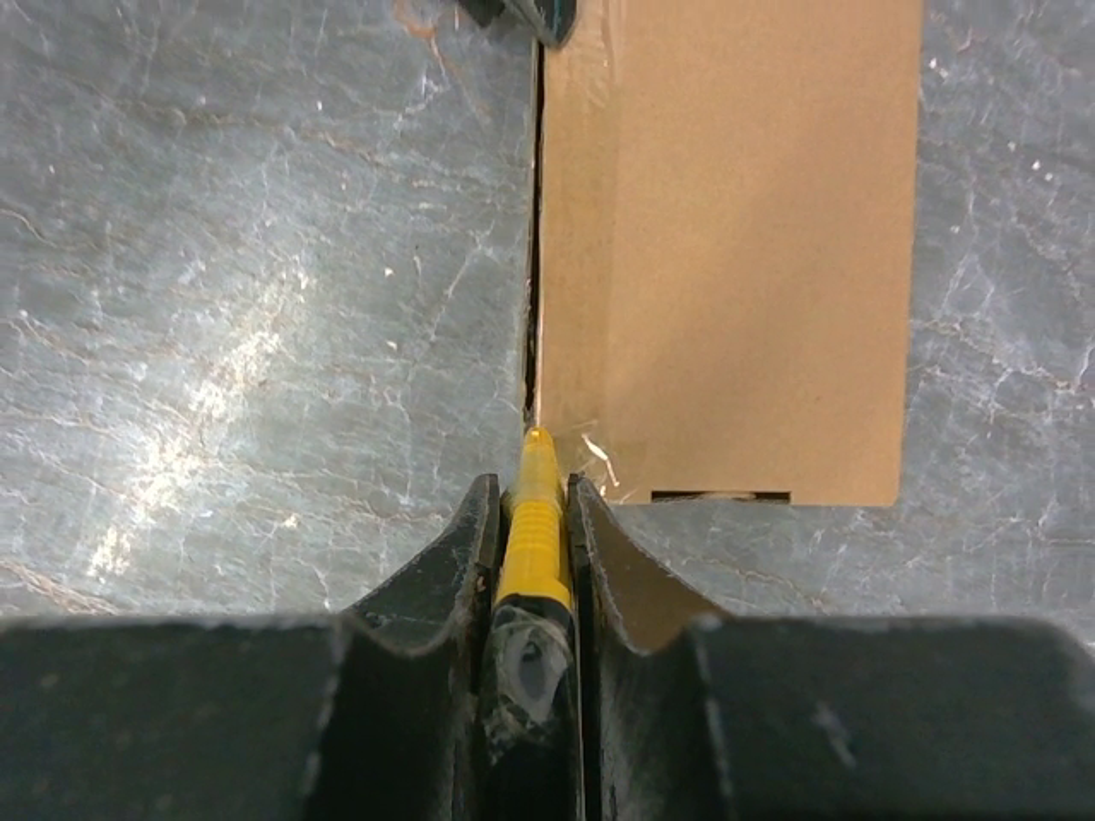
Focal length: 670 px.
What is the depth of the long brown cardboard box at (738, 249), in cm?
22.2
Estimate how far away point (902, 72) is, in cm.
21.8
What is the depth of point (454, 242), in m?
0.243
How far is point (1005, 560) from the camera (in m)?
0.277
